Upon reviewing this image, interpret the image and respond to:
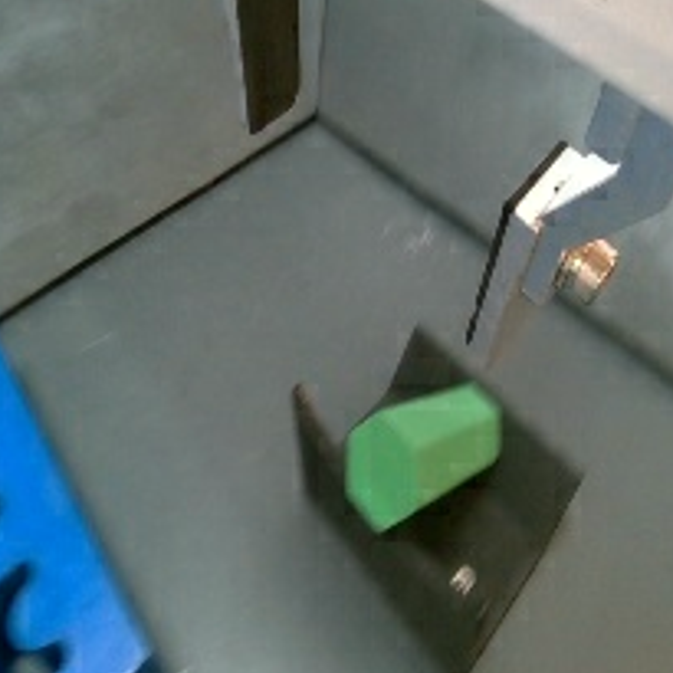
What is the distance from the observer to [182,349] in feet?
1.269

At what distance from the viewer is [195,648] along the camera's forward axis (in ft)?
0.905

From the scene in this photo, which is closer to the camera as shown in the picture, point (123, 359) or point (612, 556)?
point (612, 556)

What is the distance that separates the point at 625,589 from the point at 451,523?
9.7 centimetres

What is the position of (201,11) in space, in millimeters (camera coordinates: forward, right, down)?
(483, -129, -235)

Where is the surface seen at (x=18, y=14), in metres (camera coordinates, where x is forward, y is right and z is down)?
(0.409, -0.261, -0.198)

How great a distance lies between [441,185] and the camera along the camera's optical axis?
456 mm

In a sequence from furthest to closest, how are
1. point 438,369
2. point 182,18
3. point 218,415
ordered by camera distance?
point 182,18 > point 218,415 > point 438,369

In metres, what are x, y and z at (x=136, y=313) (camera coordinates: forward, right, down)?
(0.407, -0.159, -0.014)

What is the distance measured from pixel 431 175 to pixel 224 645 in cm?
33.2

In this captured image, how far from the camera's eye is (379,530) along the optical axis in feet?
0.790

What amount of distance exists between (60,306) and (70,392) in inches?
2.93

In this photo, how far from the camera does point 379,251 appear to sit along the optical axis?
0.439 meters

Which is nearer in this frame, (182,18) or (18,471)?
(18,471)

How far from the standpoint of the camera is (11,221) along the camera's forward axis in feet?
1.328

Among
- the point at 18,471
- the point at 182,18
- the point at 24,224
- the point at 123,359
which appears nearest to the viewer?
the point at 18,471

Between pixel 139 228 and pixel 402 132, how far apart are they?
0.828 ft

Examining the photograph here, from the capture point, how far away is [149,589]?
0.961 feet

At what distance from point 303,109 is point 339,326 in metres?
0.228

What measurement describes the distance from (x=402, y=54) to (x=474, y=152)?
4.44 inches

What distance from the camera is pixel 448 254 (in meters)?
0.434

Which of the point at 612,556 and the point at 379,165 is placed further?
the point at 379,165

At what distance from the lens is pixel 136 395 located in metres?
0.365
